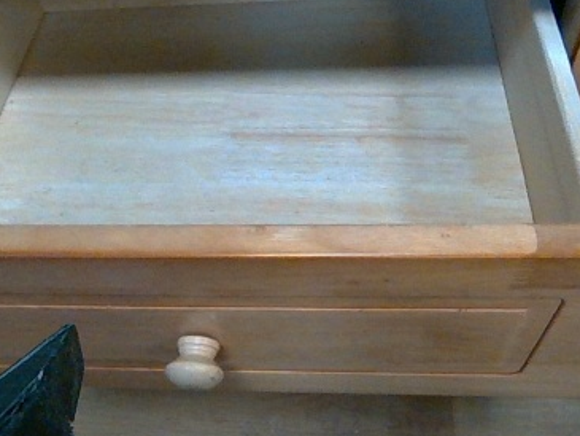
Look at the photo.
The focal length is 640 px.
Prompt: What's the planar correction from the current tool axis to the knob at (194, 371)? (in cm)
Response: left: 4.3 centimeters, then down: 12.4 centimeters

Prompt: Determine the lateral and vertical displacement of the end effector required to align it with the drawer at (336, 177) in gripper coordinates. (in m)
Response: right: 0.024 meters, then down: 0.102 meters

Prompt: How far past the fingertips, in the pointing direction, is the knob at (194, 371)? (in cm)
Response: 11.7 centimeters

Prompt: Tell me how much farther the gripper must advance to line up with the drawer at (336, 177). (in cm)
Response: 24.7 centimeters

